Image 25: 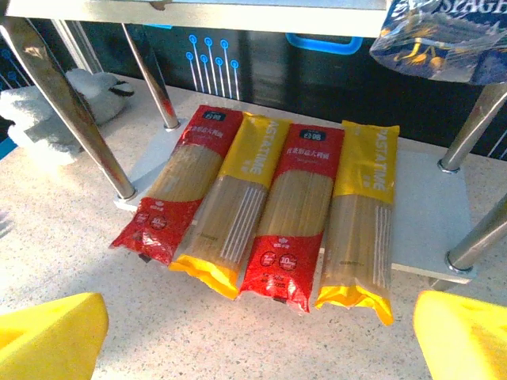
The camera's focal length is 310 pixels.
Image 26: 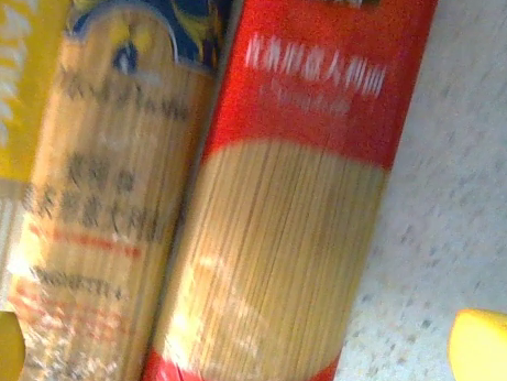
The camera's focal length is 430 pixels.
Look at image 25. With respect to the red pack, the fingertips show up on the right side of the frame.
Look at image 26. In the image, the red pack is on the right.
